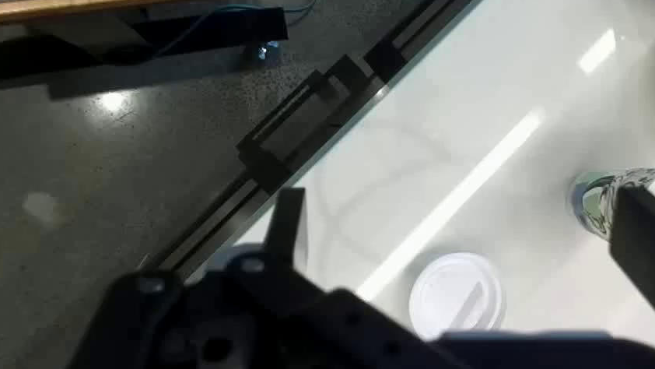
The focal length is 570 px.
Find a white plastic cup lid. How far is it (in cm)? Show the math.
Position in the image: (457, 295)
Endpoints: (409, 302), (501, 286)
Span in the image = √((501 - 409)² + (302 - 286)²) = 93 px
True span ≈ 8.8 cm
Distance from the camera = focal length × true span / span in the image = 570 × 8.8 / 93 = 53.9 cm
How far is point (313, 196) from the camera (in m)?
0.493
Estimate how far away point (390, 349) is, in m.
0.086
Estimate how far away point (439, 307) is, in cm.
51.6
